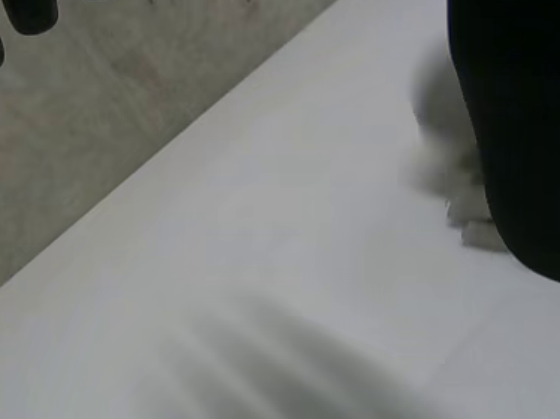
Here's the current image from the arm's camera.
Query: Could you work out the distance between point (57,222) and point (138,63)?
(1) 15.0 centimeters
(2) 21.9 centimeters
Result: 2
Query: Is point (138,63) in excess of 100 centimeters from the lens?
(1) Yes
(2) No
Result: 2
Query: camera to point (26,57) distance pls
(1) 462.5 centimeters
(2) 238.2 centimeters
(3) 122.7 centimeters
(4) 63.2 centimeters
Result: 4
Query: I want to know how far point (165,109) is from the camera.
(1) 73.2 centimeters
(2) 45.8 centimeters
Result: 1
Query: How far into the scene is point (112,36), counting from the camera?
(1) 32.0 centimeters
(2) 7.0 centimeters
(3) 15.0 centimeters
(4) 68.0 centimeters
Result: 4
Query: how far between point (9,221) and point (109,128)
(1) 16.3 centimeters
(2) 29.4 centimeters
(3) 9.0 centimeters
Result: 1
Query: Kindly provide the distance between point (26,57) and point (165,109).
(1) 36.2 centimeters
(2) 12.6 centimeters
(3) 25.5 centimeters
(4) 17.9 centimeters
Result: 4
